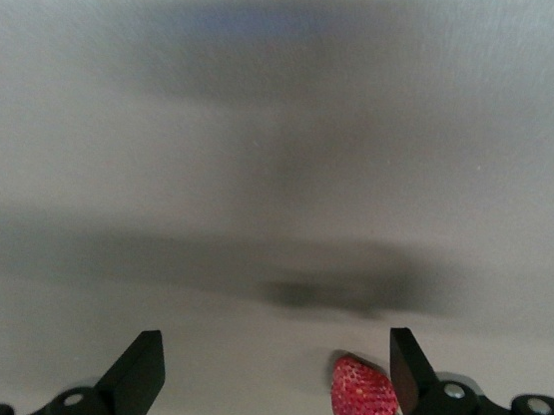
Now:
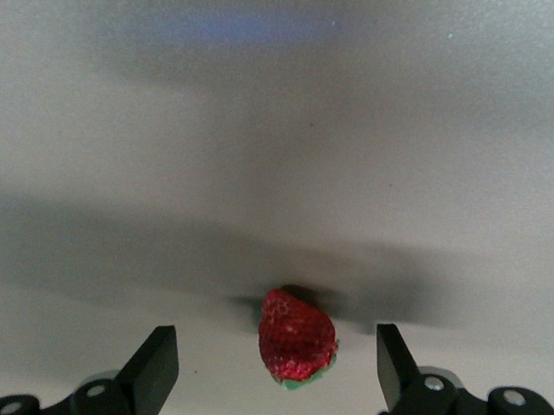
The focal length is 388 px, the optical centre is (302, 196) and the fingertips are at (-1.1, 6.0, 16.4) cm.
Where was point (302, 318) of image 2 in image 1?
[367, 380]
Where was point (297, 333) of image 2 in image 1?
[365, 394]
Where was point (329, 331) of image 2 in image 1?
[388, 387]
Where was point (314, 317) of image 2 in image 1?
[376, 377]
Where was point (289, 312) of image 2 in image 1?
[357, 377]
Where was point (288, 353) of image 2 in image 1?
[360, 412]
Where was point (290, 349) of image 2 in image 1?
[361, 409]
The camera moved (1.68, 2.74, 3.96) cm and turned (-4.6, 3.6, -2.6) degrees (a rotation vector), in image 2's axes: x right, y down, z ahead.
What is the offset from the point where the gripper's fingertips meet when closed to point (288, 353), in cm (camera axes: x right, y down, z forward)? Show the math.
Match in image 1: (360, 412)
Lens distortion: small
Without the rotation = (360, 412) rotated by (4.6, -3.6, 2.6) degrees = (325, 373)
Shift in x = 325 - 288 = 37 px
Pixels from centre = 325 - 302 = 23 px
Depth = (focal length * move right - pixels from centre * move ahead) / shift = (388 * 1.68 - 23 * 3.96) / 37 = (651.84 - 91.08) / 37 = 560.76 / 37 = 15.2 cm
Right of the camera = (x - centre x) * depth / focal length = (288 - 302) * 15.2 / 388 = -0.5 cm
Down from the camera = (y - centre y) * depth / focal length = (353 - 196) * 15.2 / 388 = 6.2 cm
From the fingertips = (right, down, depth) - fingertips = (-0.5, 6.2, 15.2) - (-1.1, 6.0, 16.4) = (0.6, 0.2, -1.2) cm
Is that point where the fingertips would close? yes
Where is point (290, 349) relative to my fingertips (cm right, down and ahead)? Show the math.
Match in image 1: (361, 409)
Lens distortion: small
Without the rotation = (361, 409) rotated by (4.6, -3.6, 2.6) degrees = (326, 371)
Shift in x = 326 - 290 = 36 px
Pixels from centre = 326 - 302 = 24 px
Depth = (focal length * move right - pixels from centre * move ahead) / shift = (388 * 1.68 - 24 * 3.96) / 36 = (651.84 - 95.04) / 36 = 556.8 / 36 = 15.5 cm
Right of the camera = (x - centre x) * depth / focal length = (290 - 302) * 15.5 / 388 = -0.5 cm
Down from the camera = (y - centre y) * depth / focal length = (349 - 196) * 15.5 / 388 = 6.1 cm
From the fingertips = (right, down, depth) - fingertips = (-0.5, 6.1, 15.5) - (-1.1, 6.0, 16.4) = (0.6, 0.1, -0.9) cm
Is that point where the fingertips would close? yes
